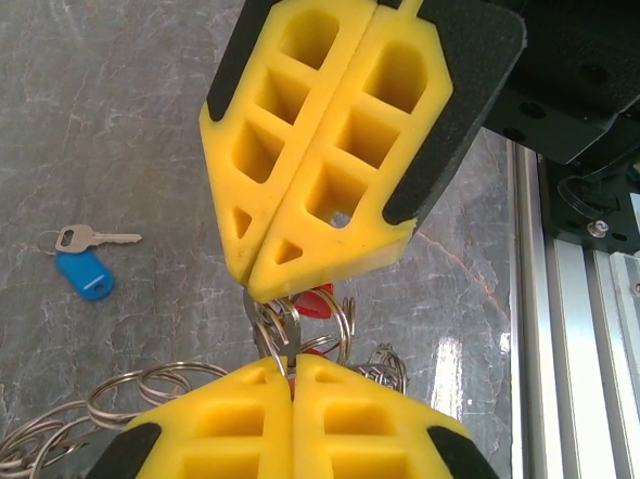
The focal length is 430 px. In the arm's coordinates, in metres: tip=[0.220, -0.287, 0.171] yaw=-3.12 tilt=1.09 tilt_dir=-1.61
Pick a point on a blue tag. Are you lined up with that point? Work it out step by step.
Blue tag: at (91, 279)
Where the gripper would land, going straight down: (260, 465)
Gap right in the picture ≈ -0.110 m
Gap up in the picture ≈ 0.098 m
Picture right, in the arm's axes = (cos(yaw), sin(yaw)) = (cos(-3.12), sin(-3.12)) = (-1.000, -0.022)
Picture up, in the arm's axes = (-sin(yaw), cos(yaw)) = (0.022, -1.000)
Move = gap right · picture right + gap up · picture up = -0.110 · (-1.000, -0.022) + 0.098 · (0.022, -1.000) = (0.112, -0.096) m
Target = tip + move = (0.220, -0.287) + (0.112, -0.096) = (0.332, -0.383) m
Distance to move = √(0.112² + (-0.096)²) = 0.148 m
Lined up (within 0.02 m)? 0.148 ≥ 0.02, so no
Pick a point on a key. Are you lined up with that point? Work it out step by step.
Key: at (77, 237)
Where the gripper would land, going straight down: (260, 465)
Gap right in the picture ≈ -0.128 m
Gap up in the picture ≈ 0.130 m
Picture right, in the arm's axes = (cos(yaw), sin(yaw)) = (cos(-3.12), sin(-3.12)) = (-1.000, -0.022)
Picture up, in the arm's axes = (-sin(yaw), cos(yaw)) = (0.022, -1.000)
Move = gap right · picture right + gap up · picture up = -0.128 · (-1.000, -0.022) + 0.130 · (0.022, -1.000) = (0.131, -0.127) m
Target = tip + move = (0.220, -0.287) + (0.131, -0.127) = (0.351, -0.414) m
Distance to move = √(0.131² + (-0.127)²) = 0.182 m
Lined up (within 0.02 m)? 0.182 ≥ 0.02, so no
